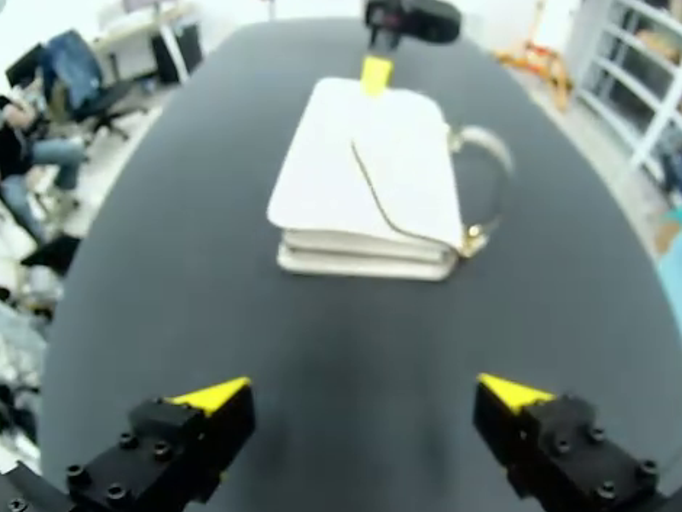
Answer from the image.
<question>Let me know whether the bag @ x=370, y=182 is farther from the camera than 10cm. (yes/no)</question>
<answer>yes</answer>
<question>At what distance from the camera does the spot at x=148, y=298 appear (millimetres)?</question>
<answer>224mm</answer>
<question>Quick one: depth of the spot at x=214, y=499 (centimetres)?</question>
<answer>14.0cm</answer>
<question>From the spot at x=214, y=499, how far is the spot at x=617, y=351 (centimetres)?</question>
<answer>34.7cm</answer>
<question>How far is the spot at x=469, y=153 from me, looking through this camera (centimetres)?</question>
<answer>33.3cm</answer>
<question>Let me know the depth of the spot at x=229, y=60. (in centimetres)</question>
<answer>53.8cm</answer>
